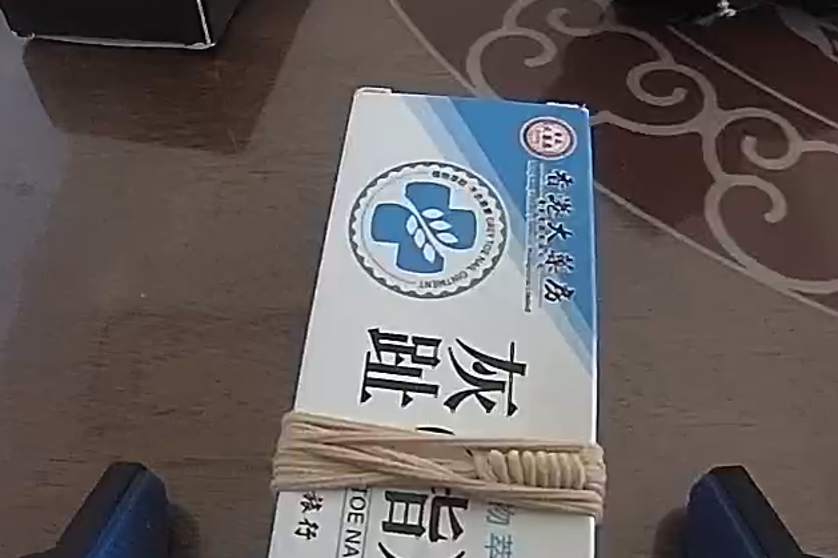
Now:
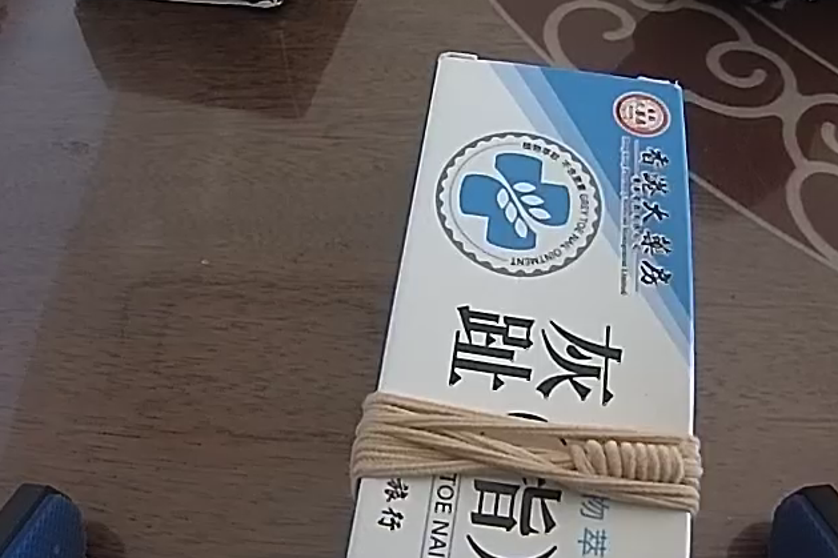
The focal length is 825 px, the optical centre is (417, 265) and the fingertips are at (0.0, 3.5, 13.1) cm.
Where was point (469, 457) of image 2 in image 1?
[379, 470]
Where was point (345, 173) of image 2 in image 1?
[273, 206]
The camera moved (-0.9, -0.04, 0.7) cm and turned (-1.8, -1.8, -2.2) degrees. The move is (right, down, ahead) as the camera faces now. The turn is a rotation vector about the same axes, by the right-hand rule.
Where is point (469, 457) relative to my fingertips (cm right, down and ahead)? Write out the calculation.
Same point in image 1: (379, 470)
Lens distortion: small
Without the rotation = (379, 470) rotated by (1.8, 1.8, 2.2) degrees = (398, 441)
Shift in x = 398 − 469 = -71 px
Pixels from centre = 398 − 417 = -19 px
Depth = (focal length × move right − pixels from centre × move ahead) ÷ shift = (825 × (-0.9) − (-19) × 0.7) ÷ (-71) = (-742.5 − (-13.3)) ÷ (-71) = -729.2 ÷ (-71) = 10.3 cm
Right of the camera = (x − centre x) × depth ÷ focal length = (469 − 417) × 10.3 ÷ 825 = 0.6 cm
Down from the camera = (y − centre y) × depth ÷ focal length = (457 − 265) × 10.3 ÷ 825 = 2.4 cm
Offset = (right, down, depth) − fingertips = (0.6, 2.4, 10.3) − (0.0, 3.5, 13.1) = (0.6, -1.1, -2.8) cm
Is that point where the fingertips would close? maybe
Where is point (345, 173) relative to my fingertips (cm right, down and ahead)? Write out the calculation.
Same point in image 1: (273, 206)
Lens distortion: small
Without the rotation = (273, 206) rotated by (1.8, 1.8, 2.2) degrees = (302, 175)
Shift in x = 302 − 345 = -43 px
Pixels from centre = 302 − 417 = -115 px
Depth = (focal length × move right − pixels from centre × move ahead) ÷ shift = (825 × (-0.9) − (-115) × 0.7) ÷ (-43) = (-742.5 − (-80.5)) ÷ (-43) = -662 ÷ (-43) = 15.4 cm
Right of the camera = (x − centre x) × depth ÷ focal length = (345 − 417) × 15.4 ÷ 825 = -1.3 cm
Down from the camera = (y − centre y) × depth ÷ focal length = (173 − 265) × 15.4 ÷ 825 = -1.7 cm
Offset = (right, down, depth) − fingertips = (-1.3, -1.7, 15.4) − (0.0, 3.5, 13.1) = (-1.3, -5.2, 2.3) cm
Is that point where the fingertips would close? no
